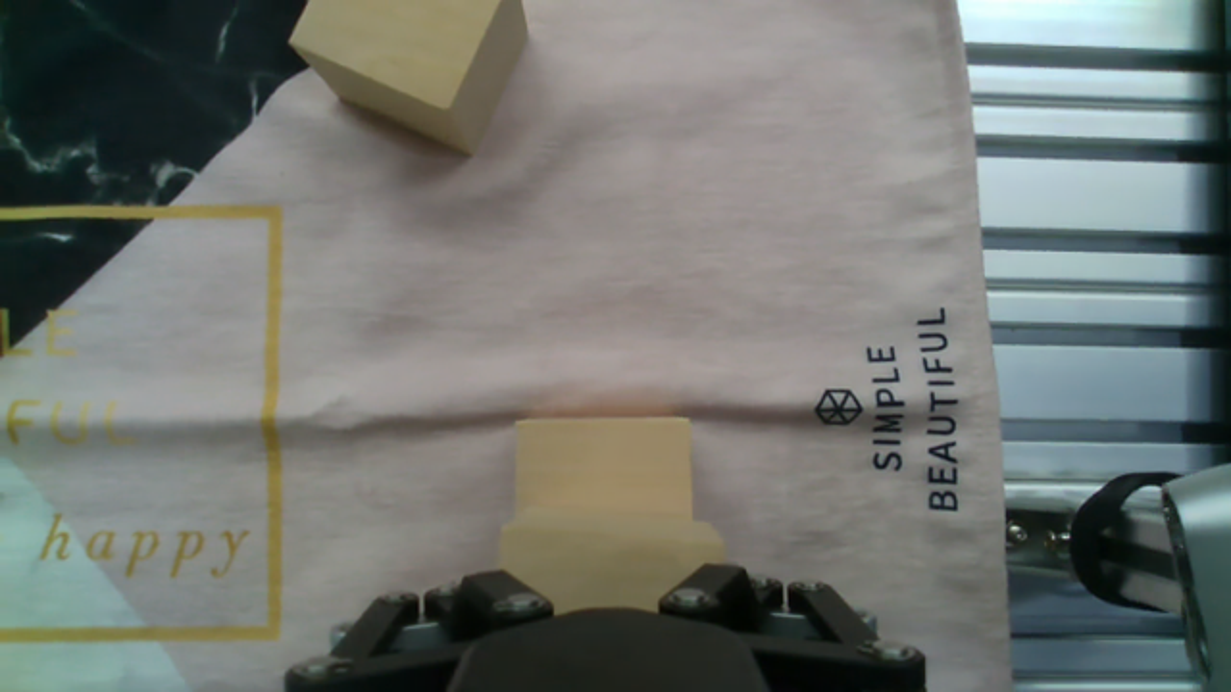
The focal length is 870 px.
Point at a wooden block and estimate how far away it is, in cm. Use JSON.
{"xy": [601, 464], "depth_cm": 29.5}
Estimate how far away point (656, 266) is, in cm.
35.9
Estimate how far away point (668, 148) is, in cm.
36.3
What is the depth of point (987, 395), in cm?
35.2
